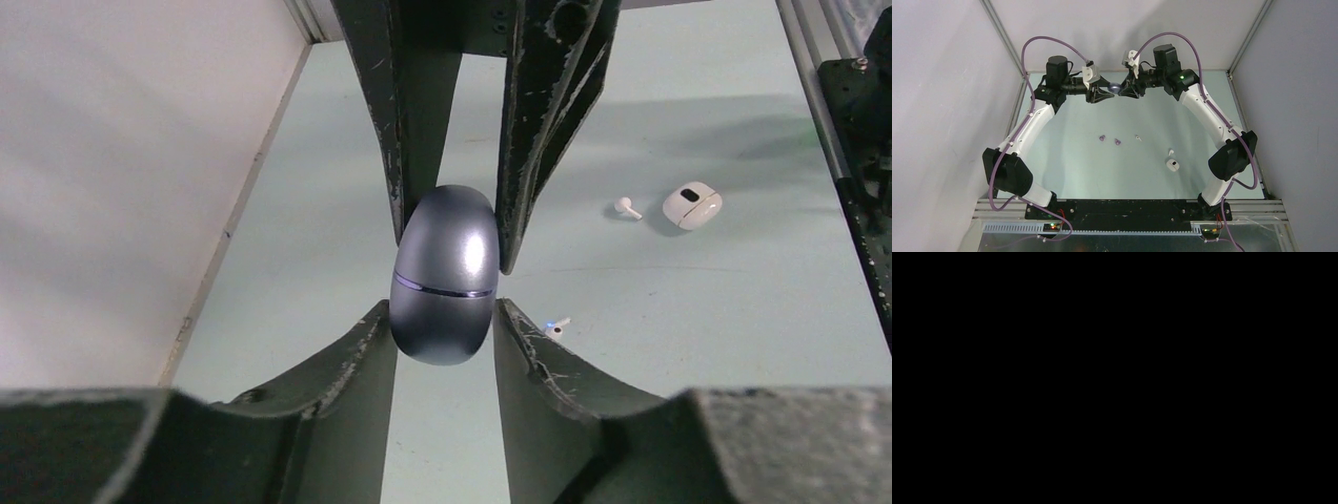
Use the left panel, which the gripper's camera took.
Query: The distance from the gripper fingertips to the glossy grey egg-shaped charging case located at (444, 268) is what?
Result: 0.035 m
